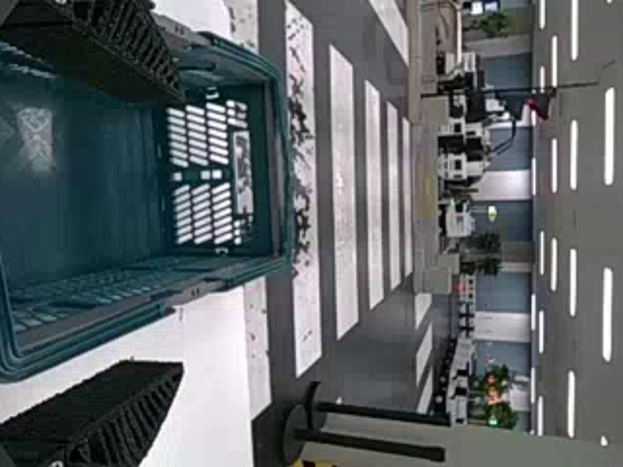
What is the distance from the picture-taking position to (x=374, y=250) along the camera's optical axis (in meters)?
4.343

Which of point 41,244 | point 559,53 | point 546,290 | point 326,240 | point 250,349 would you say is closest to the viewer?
point 41,244

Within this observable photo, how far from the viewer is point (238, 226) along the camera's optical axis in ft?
1.537

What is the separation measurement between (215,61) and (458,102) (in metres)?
9.064

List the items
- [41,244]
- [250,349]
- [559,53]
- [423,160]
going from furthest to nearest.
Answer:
[559,53] > [423,160] > [250,349] > [41,244]

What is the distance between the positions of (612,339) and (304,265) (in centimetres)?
484.0

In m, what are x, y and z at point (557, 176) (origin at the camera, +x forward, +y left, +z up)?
(8.980, -5.497, 1.287)

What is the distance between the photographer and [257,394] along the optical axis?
2192mm

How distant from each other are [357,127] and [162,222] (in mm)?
3442

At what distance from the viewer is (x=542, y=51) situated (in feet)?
35.073

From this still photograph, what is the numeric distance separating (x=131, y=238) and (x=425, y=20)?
7863mm

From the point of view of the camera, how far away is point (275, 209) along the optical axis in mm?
442

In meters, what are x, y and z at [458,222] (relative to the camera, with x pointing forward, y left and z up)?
(8.939, -3.191, 0.233)

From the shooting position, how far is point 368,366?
4.154 meters

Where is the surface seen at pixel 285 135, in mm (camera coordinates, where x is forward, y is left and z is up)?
(439, 26, 102)

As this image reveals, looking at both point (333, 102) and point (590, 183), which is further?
point (590, 183)

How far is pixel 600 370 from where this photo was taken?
563.4 cm

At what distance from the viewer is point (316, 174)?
9.473ft

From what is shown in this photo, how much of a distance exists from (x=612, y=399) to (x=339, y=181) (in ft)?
15.677

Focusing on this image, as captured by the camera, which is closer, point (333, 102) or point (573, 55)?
point (333, 102)

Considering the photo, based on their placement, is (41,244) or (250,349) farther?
(250,349)

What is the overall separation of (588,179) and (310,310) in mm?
5936

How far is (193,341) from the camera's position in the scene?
555 millimetres
